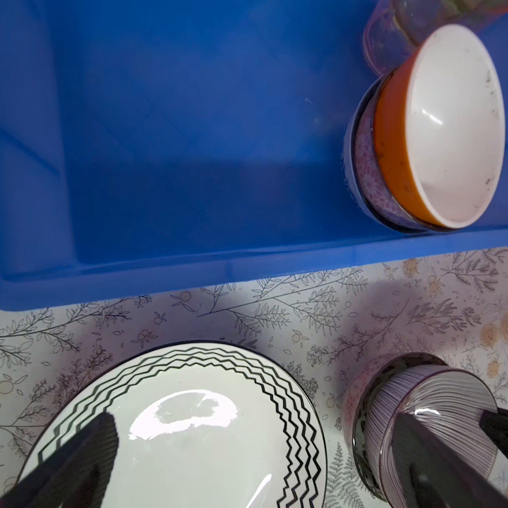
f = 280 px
To move the blue plastic bin at column 168, row 133 to the centre of the picture, should it be slid left or right?
A: left B: right
-> B
If the robot turned its wrist camera as little as possible so that the white bowl at column 451, row 127 ended up dead centre, would it turn right or left?
A: right B: left
-> A
